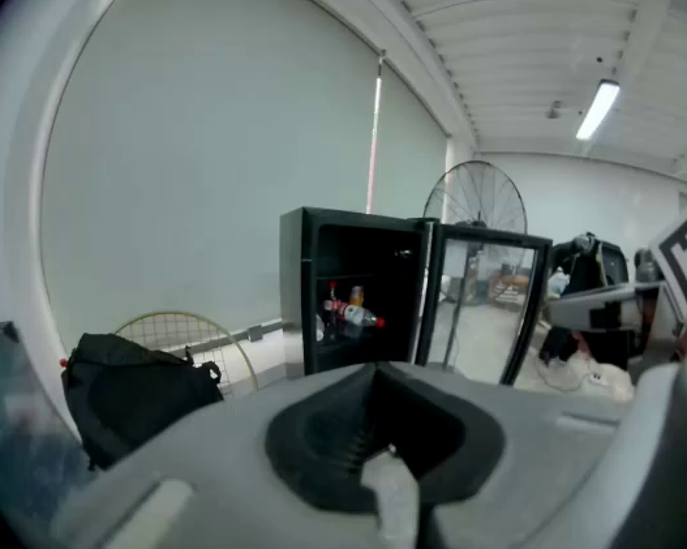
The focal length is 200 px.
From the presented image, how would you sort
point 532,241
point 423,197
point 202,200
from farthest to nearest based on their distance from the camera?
point 423,197
point 202,200
point 532,241

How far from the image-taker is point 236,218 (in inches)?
33.05

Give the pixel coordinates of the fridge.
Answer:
(355,303)

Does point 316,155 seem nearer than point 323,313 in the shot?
No

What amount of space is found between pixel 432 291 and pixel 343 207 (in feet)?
2.982

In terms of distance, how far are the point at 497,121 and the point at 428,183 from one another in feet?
6.365

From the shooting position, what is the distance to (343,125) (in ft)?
3.599

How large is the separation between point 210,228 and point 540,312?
1.271 metres

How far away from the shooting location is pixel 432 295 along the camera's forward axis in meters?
0.551

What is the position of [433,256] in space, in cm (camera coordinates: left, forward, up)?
(-26.0, 52.8, 5.2)

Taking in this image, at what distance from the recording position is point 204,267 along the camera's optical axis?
0.787 metres

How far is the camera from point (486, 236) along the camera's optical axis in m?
0.471

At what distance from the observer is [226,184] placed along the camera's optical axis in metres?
0.768

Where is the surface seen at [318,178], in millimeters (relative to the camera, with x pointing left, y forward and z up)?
(155, 1084, 566)

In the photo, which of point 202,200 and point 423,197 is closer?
point 202,200

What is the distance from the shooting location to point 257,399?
7.2 cm

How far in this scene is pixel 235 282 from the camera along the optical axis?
2.951 feet

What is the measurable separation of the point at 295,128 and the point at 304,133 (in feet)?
0.198
